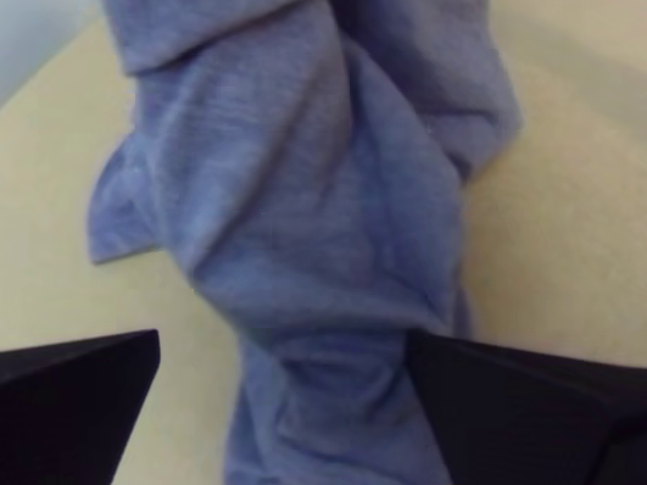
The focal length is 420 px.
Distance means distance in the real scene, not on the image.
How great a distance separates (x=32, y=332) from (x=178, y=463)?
122 millimetres

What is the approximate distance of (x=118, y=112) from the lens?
0.927 feet

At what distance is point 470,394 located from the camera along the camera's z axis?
0.080 meters

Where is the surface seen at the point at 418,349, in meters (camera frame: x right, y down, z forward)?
(0.026, 0.028, 0.107)

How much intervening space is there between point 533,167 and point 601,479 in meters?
0.200

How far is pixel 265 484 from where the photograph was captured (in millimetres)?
147

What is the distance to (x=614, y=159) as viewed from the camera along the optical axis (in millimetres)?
208

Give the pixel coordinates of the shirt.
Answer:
(275,166)

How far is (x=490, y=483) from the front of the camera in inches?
2.72

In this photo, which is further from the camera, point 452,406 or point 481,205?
point 481,205

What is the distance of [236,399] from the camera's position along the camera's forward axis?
16.9 cm

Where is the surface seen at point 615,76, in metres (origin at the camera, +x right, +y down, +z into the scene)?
(0.225, -0.122, 0.243)

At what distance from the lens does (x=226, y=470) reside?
0.153 metres

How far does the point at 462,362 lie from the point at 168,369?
144 millimetres

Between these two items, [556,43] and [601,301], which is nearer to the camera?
[601,301]

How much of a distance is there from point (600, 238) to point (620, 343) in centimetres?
5.6

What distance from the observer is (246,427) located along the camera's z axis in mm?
160

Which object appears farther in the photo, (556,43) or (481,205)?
(556,43)
